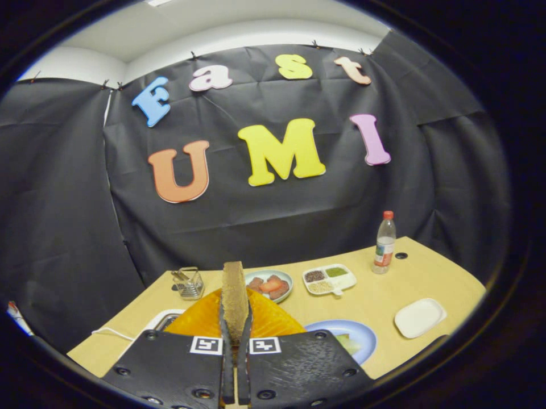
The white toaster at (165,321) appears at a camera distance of 0.203m.
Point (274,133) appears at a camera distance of 0.796m.
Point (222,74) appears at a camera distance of 0.715m.
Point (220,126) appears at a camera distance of 0.779m.
